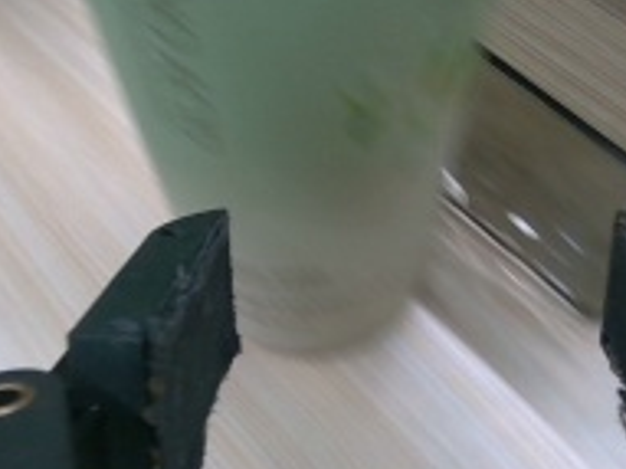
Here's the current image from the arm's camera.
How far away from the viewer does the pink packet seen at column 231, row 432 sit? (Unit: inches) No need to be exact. No pink packet in view, so I can't say.
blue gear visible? No
